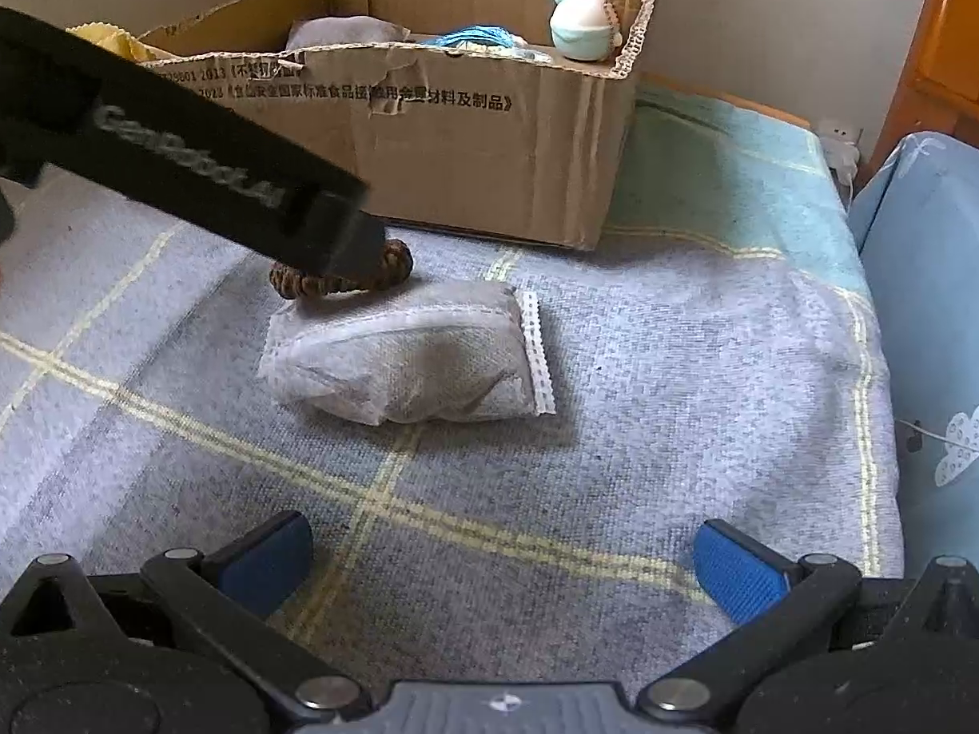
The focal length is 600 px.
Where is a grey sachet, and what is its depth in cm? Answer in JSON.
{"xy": [414, 359], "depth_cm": 17.1}
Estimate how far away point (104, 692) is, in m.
0.047
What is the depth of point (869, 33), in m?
0.783
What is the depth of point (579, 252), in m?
0.237
